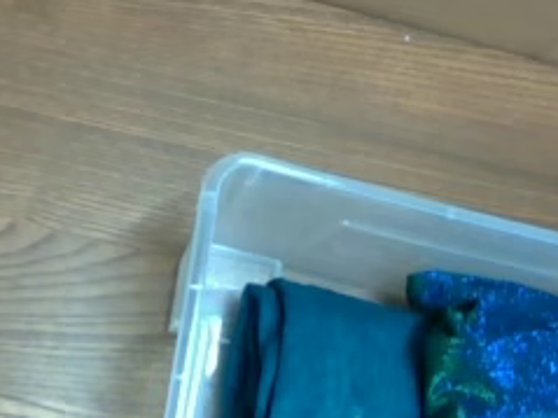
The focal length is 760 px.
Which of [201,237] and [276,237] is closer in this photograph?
[201,237]

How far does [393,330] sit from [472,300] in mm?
55

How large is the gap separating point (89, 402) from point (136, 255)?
11.2cm

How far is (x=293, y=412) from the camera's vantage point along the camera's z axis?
1.514ft

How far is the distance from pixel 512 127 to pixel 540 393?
11.18 inches

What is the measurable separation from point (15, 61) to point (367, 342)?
1.098 ft

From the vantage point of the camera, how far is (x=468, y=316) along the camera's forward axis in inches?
20.37

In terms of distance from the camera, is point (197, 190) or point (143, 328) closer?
point (143, 328)

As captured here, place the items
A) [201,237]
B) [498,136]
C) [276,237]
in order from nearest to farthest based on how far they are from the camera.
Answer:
[201,237] < [276,237] < [498,136]

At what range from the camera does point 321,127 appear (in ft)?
2.103

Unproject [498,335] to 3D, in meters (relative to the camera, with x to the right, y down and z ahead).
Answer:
(0.135, 0.080, 0.505)

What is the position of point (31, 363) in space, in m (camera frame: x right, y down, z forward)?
(-0.171, 0.106, 0.500)

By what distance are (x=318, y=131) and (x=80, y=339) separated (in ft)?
0.851

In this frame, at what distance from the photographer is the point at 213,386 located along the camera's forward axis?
53.5cm

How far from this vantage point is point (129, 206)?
0.561 m

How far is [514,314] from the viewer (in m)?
0.520

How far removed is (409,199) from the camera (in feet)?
1.582

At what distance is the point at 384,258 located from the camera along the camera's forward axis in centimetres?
55.0

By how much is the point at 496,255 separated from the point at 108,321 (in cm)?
26.6

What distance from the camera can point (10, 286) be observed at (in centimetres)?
51.2

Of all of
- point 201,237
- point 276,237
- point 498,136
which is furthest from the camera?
point 498,136

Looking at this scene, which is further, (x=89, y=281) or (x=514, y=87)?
(x=514, y=87)

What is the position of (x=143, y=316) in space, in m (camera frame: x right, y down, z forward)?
(-0.099, 0.077, 0.538)
